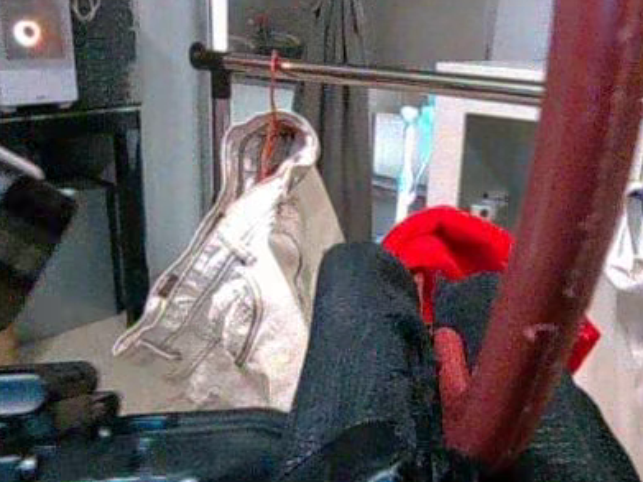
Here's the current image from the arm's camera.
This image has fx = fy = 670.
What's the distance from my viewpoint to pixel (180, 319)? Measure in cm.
66.9 centimeters

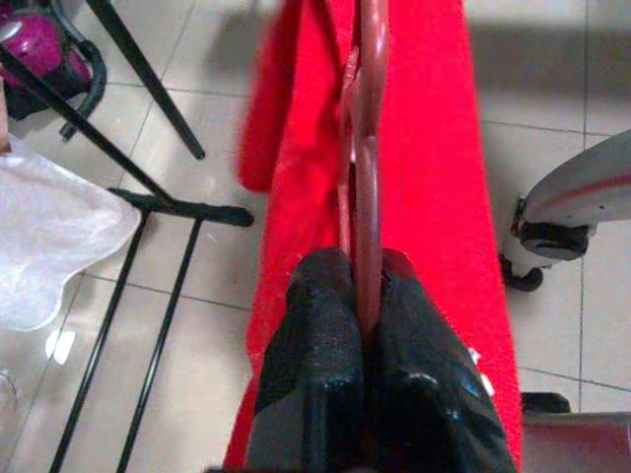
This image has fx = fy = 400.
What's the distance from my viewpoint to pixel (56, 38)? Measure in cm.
98.2 centimeters

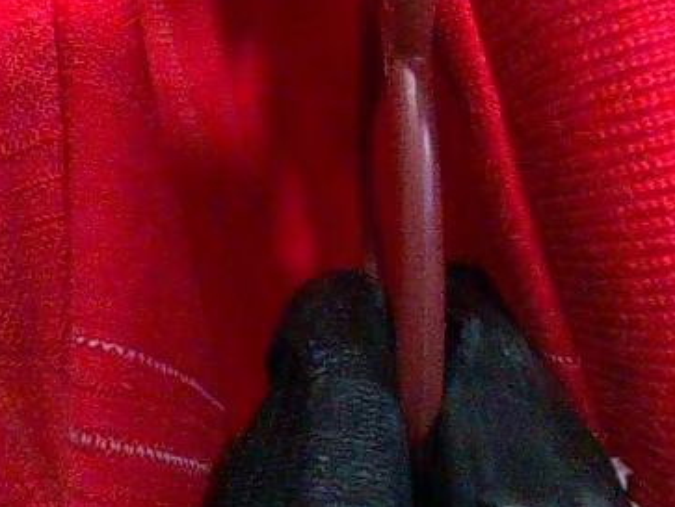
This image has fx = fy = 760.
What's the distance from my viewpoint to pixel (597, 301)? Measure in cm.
7.4 centimeters

